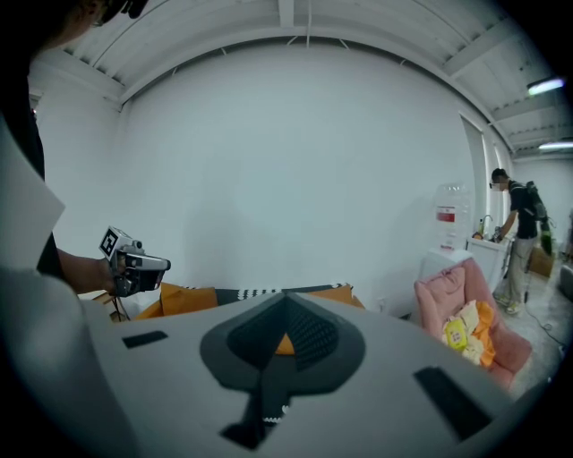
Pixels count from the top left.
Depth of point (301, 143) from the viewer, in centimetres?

Around 75.7 cm

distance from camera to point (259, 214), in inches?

Around 32.4 in

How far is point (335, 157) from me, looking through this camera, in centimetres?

Around 76.5 cm

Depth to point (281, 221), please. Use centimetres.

Around 82.8 cm

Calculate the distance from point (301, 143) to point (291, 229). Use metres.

Around 0.541 m

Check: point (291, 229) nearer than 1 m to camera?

Yes

